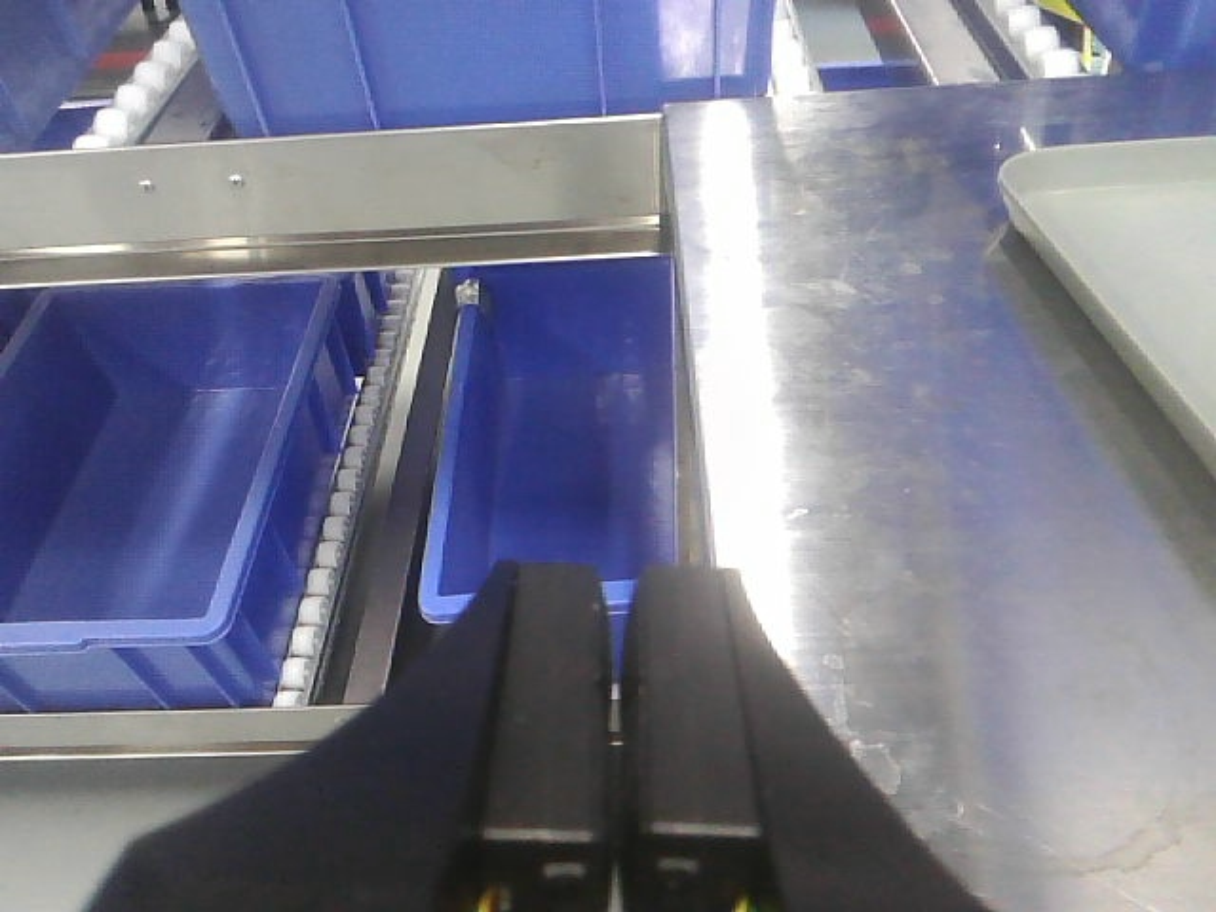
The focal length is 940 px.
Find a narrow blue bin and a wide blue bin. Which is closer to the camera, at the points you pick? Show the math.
Narrow blue bin: at (559, 418), depth ≈ 111.1 cm
Wide blue bin: at (293, 65), depth ≈ 52.3 cm
Comparison: 52.3 < 111.1
Answer: wide blue bin
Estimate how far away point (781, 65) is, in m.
0.61
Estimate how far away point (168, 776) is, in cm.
94.7
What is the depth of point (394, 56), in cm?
51.8
